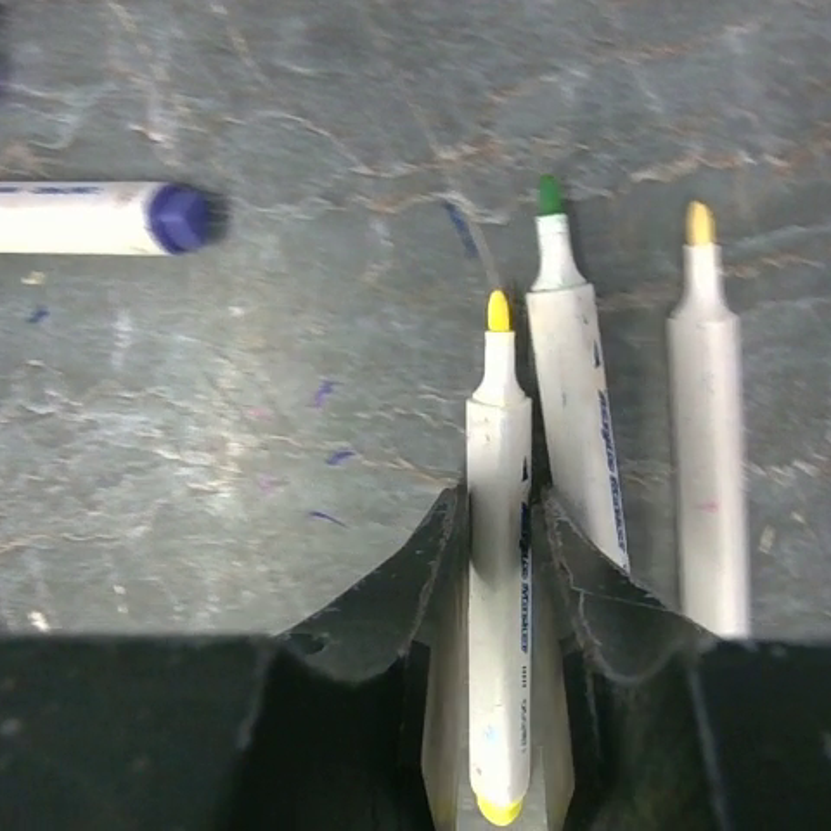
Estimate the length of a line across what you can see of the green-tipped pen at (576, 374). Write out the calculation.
Actual size ≈ 1.3 cm
Opposite edges: (537, 380), (605, 371)
Size in the image = √((605 − 537)² + (380 − 371)²) = 69 px
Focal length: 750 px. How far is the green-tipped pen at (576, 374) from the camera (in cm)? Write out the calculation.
Distance = focal length × actual size ÷ size in the image = 750 × 1.3 ÷ 69 = 14.1 cm
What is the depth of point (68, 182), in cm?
13.9
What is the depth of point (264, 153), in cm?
14.0
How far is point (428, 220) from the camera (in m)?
0.142
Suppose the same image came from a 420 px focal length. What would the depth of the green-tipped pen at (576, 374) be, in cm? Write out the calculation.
Distance = focal length × actual size ÷ size in the image = 420 × 1.3 ÷ 69 = 7.9 cm
